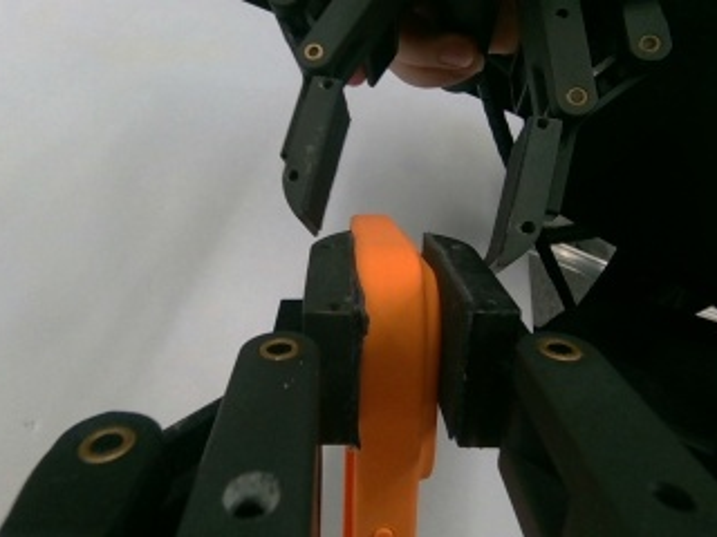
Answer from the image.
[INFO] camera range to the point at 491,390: 3.2 in
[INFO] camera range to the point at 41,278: 9.3 in
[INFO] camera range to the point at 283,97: 15.2 in
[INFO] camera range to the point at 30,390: 8.1 in
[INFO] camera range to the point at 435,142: 16.5 in
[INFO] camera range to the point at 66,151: 11.3 in
